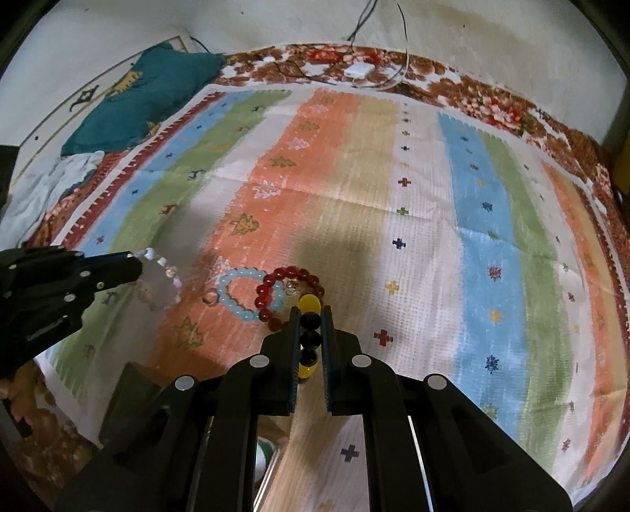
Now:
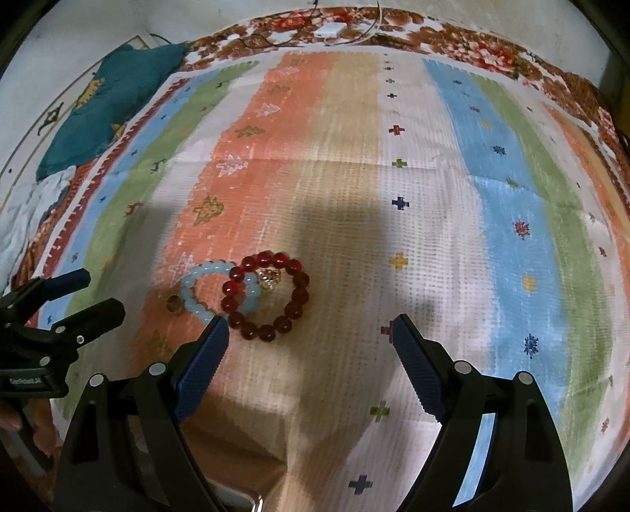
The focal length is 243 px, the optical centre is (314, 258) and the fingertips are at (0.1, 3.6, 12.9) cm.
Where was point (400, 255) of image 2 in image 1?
[393, 282]
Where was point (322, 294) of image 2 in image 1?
[332, 304]
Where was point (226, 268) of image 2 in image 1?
[258, 274]
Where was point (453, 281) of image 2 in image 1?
[432, 306]
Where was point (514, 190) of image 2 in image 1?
[494, 241]
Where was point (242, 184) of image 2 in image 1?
[275, 208]
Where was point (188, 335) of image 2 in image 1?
[218, 324]
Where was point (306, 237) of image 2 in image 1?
[324, 260]
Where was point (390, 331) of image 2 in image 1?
[381, 336]
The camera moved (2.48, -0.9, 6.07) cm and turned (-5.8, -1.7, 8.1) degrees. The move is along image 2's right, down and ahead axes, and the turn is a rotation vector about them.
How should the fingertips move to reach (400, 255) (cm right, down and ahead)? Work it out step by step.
In image 1: (393, 282)
Lens distortion: too large to triangulate
Depth by eye ≈ 19.0 cm
Right of the camera ≈ 7.1 cm
Down from the camera ≈ -0.2 cm
From the fingertips = (right, down, depth) − fingertips = (7.1, -0.2, 19.0) − (0.1, 3.6, 12.9) = (7.0, -3.8, 6.1) cm
Between the fingers? no
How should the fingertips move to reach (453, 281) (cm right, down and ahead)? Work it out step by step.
In image 1: (432, 306)
Lens distortion: too large to triangulate
Depth by eye ≈ 17.2 cm
Right of the camera ≈ 11.3 cm
Down from the camera ≈ 1.9 cm
From the fingertips = (right, down, depth) − fingertips = (11.3, 1.9, 17.2) − (0.1, 3.6, 12.9) = (11.2, -1.7, 4.3) cm
Between the fingers? no
